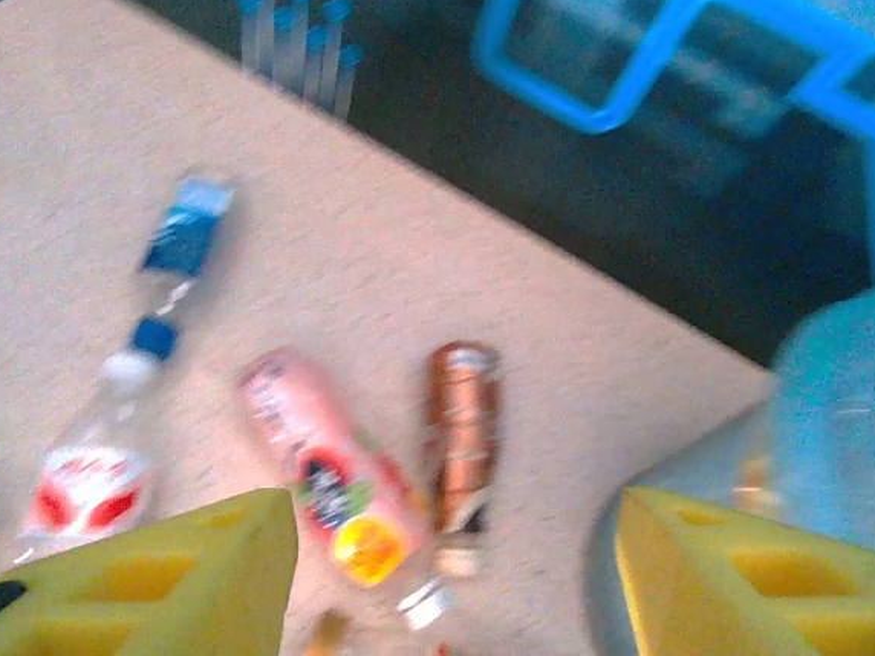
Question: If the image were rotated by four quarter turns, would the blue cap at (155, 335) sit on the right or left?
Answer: left

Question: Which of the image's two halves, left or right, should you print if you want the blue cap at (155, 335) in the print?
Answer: left

